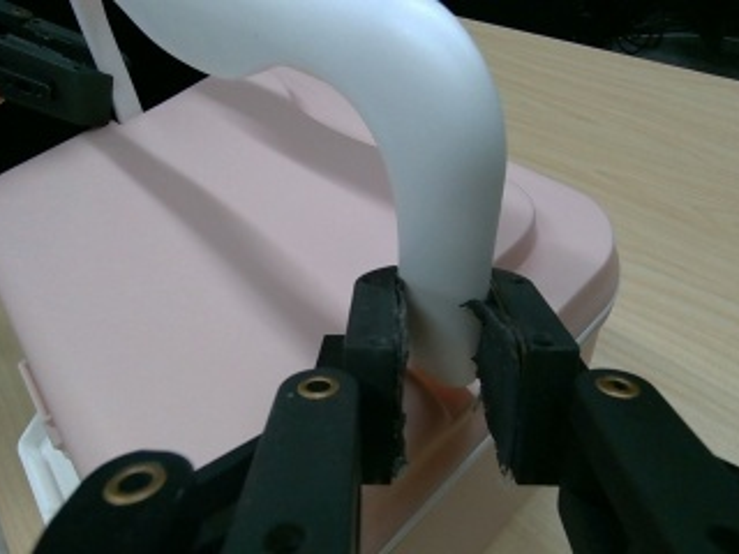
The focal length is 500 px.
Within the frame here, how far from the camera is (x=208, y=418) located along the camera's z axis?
0.109 meters

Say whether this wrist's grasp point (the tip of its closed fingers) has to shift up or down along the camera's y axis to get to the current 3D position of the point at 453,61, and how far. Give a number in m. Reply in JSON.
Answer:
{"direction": "up", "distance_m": 0.039}

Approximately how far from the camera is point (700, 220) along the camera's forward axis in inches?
12.54

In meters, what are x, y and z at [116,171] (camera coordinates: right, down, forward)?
(-0.100, -0.042, 0.204)

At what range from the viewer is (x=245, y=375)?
11.9 cm

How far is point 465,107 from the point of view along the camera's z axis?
75mm

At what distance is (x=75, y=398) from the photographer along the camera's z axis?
0.414ft

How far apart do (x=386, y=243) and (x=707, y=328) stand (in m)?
0.220

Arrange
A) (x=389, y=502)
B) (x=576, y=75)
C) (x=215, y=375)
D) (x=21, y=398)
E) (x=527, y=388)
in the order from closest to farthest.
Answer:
(x=527, y=388) → (x=389, y=502) → (x=215, y=375) → (x=21, y=398) → (x=576, y=75)

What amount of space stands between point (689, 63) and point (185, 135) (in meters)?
1.781

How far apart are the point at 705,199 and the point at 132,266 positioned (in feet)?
1.148

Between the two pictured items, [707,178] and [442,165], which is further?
[707,178]

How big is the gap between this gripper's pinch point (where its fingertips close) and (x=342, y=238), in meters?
0.058

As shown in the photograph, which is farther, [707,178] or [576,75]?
[576,75]

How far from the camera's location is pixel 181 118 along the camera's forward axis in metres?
0.223

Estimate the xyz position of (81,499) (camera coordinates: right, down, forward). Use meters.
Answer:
(-0.031, 0.024, 0.056)

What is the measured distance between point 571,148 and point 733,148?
0.377 feet

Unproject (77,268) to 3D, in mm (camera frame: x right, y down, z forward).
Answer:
(-99, -3, 174)

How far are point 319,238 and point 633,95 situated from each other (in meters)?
0.386

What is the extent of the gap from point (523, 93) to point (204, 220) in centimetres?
37.3

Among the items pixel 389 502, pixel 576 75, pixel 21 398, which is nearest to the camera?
pixel 389 502

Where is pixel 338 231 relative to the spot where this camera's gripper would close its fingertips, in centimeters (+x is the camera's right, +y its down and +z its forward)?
(-2.5, -2.1, 5.2)

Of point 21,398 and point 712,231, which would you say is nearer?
point 712,231

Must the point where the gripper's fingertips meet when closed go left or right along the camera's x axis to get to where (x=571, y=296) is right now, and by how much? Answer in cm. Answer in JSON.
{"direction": "right", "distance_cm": 4.6}

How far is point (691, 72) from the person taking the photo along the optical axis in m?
0.429

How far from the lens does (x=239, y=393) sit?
0.114 meters

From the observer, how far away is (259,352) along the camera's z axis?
12.5cm
